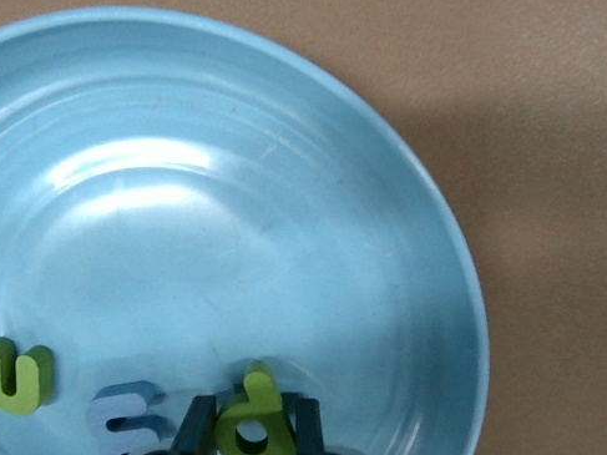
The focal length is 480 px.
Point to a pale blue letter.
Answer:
(127, 414)

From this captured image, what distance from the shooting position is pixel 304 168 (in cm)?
14.4

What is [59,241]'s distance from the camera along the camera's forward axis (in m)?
0.154

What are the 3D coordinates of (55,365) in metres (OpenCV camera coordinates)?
(-0.087, 0.048, 0.162)

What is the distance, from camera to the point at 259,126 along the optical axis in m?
0.141

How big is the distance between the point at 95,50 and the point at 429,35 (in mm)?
92

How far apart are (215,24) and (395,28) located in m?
0.053

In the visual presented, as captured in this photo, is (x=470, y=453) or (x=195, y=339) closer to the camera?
(x=470, y=453)

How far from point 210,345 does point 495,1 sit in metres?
0.133

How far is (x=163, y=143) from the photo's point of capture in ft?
0.481

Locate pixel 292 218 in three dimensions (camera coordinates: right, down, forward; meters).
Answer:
(-0.004, -0.002, 0.148)

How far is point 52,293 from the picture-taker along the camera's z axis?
0.516 feet

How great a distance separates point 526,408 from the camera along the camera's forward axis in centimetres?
15.9

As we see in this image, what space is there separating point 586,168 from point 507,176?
22 millimetres

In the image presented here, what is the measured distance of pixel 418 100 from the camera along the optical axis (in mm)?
144

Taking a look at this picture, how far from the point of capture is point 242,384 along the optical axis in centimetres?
15.9
